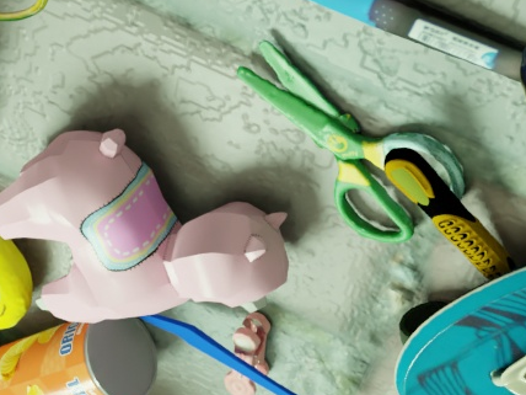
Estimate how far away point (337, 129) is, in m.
0.537
